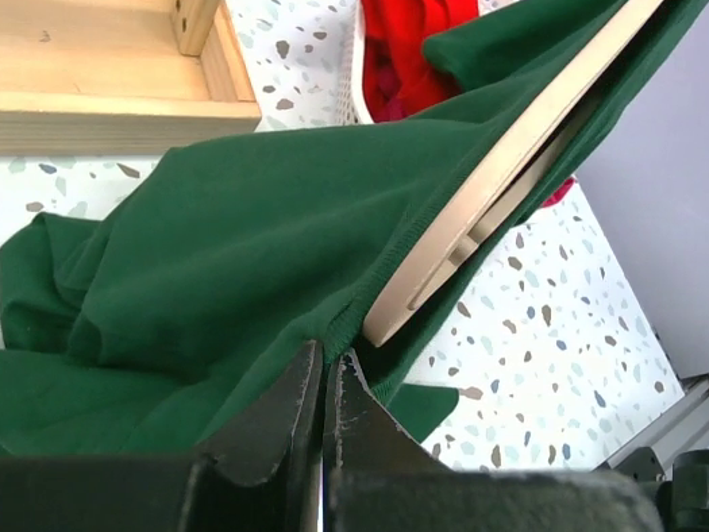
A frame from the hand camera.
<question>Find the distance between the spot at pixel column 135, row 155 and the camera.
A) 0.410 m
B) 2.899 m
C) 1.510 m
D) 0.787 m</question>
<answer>A) 0.410 m</answer>
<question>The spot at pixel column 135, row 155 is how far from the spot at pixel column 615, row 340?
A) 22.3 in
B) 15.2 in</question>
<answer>A) 22.3 in</answer>
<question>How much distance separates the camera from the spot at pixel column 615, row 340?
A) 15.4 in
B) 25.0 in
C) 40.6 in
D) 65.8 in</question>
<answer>B) 25.0 in</answer>
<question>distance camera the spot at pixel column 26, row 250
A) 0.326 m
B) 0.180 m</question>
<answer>A) 0.326 m</answer>
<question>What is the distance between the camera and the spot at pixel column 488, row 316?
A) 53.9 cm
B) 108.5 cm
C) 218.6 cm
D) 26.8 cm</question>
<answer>A) 53.9 cm</answer>
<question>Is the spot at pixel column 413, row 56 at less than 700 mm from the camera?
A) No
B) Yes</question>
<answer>B) Yes</answer>
